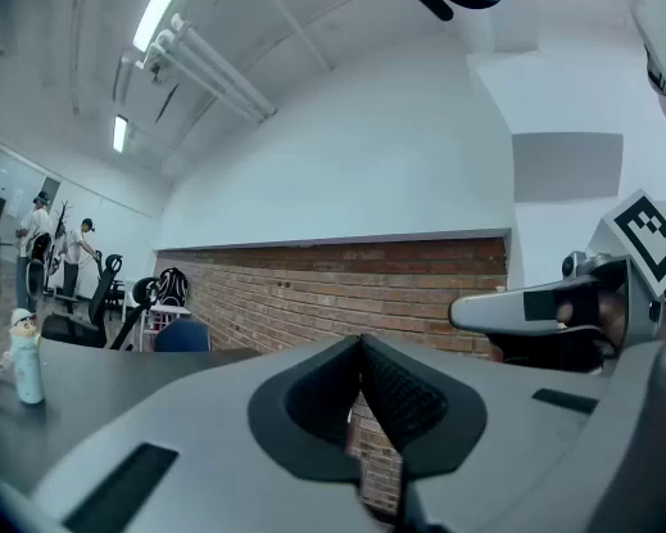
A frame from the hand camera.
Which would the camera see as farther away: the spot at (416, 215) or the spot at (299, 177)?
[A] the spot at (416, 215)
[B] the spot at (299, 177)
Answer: [B] the spot at (299, 177)
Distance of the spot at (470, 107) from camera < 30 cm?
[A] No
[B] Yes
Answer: [A] No
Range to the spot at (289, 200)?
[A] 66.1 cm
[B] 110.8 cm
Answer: [B] 110.8 cm
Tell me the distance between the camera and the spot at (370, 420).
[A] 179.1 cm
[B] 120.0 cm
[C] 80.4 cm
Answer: [C] 80.4 cm
